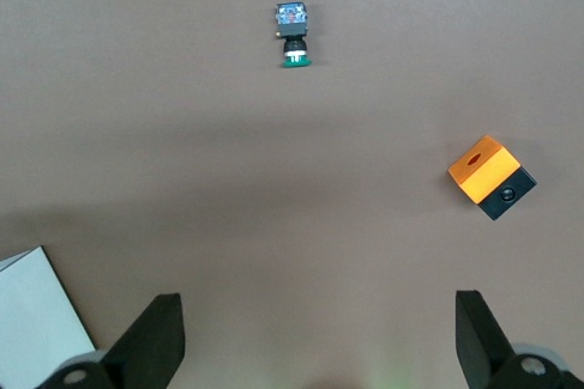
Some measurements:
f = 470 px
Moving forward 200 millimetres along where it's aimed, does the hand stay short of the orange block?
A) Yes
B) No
A) Yes
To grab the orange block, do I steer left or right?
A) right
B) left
A) right
